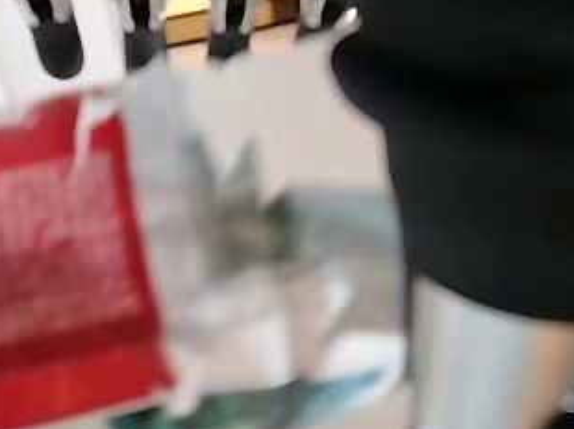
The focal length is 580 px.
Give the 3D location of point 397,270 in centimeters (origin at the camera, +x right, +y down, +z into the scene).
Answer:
(1.4, 0.8, 8.0)

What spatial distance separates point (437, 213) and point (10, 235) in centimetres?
5.2

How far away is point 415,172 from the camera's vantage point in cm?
6.6

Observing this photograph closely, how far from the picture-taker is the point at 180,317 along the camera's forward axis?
7.2cm

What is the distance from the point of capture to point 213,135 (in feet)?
0.274

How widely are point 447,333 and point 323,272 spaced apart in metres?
0.017

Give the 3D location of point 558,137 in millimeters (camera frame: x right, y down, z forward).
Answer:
(24, -7, 57)

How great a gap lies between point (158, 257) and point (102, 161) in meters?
0.016

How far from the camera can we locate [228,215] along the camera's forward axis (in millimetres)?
77

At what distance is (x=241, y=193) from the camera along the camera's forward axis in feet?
0.262

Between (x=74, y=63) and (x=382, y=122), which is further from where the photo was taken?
(x=74, y=63)

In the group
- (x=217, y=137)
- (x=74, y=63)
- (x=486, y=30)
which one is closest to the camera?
(x=486, y=30)

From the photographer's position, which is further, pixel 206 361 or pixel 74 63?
pixel 74 63

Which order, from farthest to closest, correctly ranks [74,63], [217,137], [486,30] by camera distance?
[74,63]
[217,137]
[486,30]

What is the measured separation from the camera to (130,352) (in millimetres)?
71

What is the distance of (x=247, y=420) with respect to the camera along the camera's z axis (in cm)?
8.1

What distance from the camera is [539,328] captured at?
0.067 meters

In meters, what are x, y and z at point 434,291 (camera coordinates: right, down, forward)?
(0.017, 0.009, 0.073)

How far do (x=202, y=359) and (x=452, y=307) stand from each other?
3.1 centimetres

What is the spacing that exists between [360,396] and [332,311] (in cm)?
1.6

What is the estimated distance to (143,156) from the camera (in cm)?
7.7

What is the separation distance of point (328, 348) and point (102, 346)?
0.030 m
